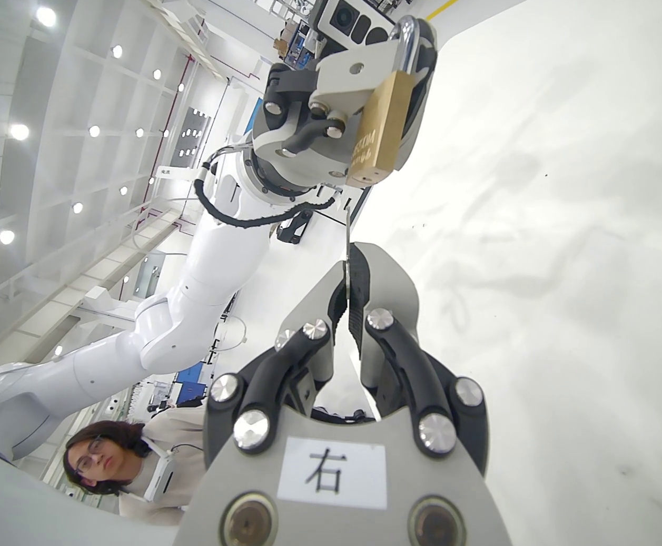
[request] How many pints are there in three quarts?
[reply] There are six pints in three quarts.
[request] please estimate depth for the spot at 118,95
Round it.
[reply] About 3.7 m from the camera.
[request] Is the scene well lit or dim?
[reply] It is brightly lit, with many round lights visible on the ceiling.
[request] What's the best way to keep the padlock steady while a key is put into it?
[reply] Grip it firmly and keep the keyhole clear.
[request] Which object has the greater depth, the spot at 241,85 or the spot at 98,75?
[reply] My answer is the spot at 241,85.
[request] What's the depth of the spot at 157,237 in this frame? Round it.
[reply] It's roughly 5.3 m from the lens.
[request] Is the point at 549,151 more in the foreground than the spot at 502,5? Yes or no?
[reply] yes
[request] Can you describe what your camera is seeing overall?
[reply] My grey gripper is in the foreground, holding a thin piece of metal, while another white robot arm opposite holds a brass padlock. A person with glasses and dark hair is at the lower left, in a large, bright room with lights on the ceiling. A broad white surface fills the right side of the view.
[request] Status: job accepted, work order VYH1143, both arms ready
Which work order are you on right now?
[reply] I'm on work order VYH1143.
